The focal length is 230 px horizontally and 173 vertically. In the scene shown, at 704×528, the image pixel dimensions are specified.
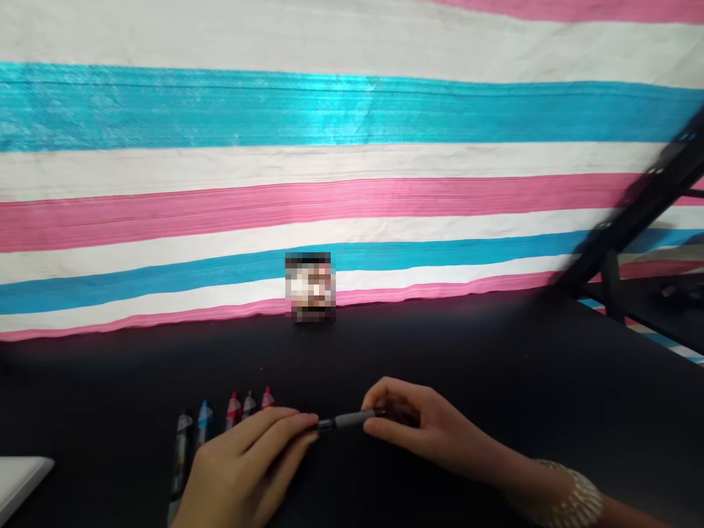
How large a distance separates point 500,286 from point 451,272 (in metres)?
0.16

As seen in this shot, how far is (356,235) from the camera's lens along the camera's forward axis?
37.0 cm

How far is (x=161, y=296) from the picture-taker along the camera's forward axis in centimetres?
34.3

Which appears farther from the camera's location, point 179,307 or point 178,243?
point 179,307

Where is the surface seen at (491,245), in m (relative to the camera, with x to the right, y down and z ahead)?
(0.254, -0.046, 0.434)

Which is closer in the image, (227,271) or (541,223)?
(227,271)

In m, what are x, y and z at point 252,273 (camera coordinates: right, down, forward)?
(-0.165, 0.020, 0.363)

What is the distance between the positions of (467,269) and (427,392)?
325 mm

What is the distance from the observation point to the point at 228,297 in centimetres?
38.2

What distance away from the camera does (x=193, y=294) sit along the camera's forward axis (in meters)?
0.36

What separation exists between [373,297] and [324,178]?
302 millimetres

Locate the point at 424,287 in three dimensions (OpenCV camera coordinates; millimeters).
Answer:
(148, 63, 479)

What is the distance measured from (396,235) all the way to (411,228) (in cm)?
2.8

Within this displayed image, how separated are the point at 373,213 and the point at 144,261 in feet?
1.12

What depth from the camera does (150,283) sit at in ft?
1.05

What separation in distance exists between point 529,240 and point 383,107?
15.65 inches

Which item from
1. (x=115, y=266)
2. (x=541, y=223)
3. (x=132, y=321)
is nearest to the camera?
(x=115, y=266)

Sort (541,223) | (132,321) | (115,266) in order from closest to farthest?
(115,266) → (132,321) → (541,223)

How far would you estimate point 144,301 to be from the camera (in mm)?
338

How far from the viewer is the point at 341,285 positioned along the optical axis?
431 mm

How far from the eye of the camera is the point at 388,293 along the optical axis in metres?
0.46

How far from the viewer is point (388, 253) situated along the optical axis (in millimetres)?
404
